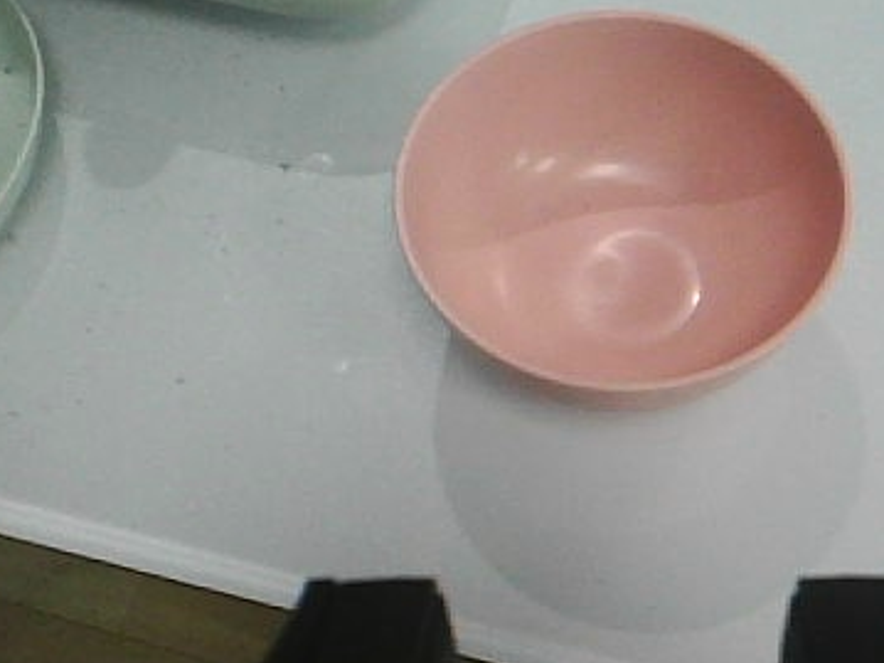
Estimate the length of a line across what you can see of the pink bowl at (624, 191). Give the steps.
Actual size ~ 13.1 cm
Opposite edges: (423, 109), (817, 294)
Size in pixels = sqrt((817 - 423)**2 + (294 - 109)**2) = 435 px
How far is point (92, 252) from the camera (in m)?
0.411
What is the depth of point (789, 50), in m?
0.460
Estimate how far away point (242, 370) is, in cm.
39.2
